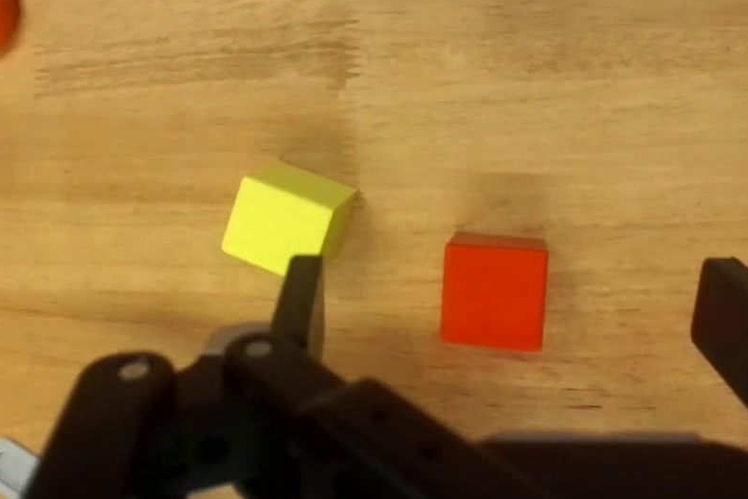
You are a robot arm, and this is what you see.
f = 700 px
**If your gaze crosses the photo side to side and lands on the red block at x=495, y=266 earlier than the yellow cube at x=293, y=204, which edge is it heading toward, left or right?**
left

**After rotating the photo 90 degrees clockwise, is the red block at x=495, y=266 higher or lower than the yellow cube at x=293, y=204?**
lower

